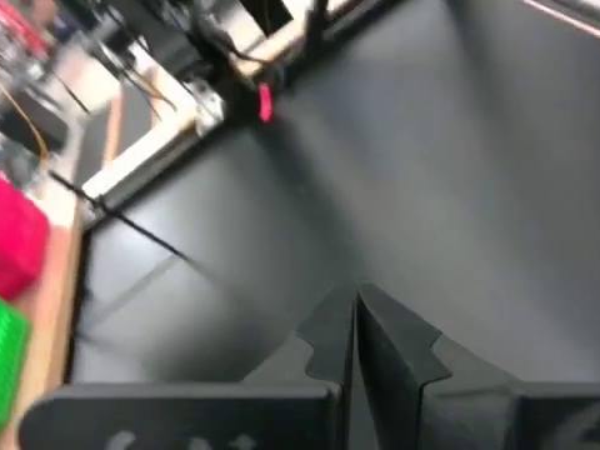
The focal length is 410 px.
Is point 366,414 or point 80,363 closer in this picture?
point 366,414

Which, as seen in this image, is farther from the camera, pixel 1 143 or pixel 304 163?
pixel 1 143

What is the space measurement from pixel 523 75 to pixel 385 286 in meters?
0.294

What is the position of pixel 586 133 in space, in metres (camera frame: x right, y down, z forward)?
(0.274, -0.088, 0.372)

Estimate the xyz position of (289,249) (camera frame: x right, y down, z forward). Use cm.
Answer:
(-1.2, 3.0, 49.5)

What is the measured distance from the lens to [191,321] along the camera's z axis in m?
0.516

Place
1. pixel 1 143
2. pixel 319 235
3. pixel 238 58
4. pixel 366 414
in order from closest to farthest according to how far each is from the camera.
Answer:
1. pixel 366 414
2. pixel 319 235
3. pixel 238 58
4. pixel 1 143

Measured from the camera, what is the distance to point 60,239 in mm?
435

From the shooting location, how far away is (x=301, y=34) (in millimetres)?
706

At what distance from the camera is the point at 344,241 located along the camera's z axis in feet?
1.496

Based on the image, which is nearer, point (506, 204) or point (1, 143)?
point (506, 204)

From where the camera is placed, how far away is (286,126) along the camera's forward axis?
66.8 centimetres

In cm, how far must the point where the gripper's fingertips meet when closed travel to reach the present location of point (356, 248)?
33.6

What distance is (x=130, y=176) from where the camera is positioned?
820 mm

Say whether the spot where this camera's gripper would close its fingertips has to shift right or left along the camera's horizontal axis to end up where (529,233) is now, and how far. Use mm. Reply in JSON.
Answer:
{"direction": "right", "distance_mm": 189}

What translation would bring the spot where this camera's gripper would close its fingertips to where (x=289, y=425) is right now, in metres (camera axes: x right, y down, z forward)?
(-0.016, -0.003, -0.074)

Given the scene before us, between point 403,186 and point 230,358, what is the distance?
0.891ft

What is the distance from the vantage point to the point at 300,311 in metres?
0.434

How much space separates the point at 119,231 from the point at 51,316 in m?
0.434

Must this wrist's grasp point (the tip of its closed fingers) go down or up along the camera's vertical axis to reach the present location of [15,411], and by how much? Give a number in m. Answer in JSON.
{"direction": "down", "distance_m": 0.121}

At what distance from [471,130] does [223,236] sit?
0.354 metres

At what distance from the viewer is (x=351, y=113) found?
1.942 feet

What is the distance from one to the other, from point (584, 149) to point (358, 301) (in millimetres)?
383

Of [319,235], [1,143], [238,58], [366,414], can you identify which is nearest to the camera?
[366,414]

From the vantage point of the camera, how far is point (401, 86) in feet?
1.854

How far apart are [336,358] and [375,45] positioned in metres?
0.697

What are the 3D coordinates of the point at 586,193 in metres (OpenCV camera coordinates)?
(0.251, -0.028, 0.341)
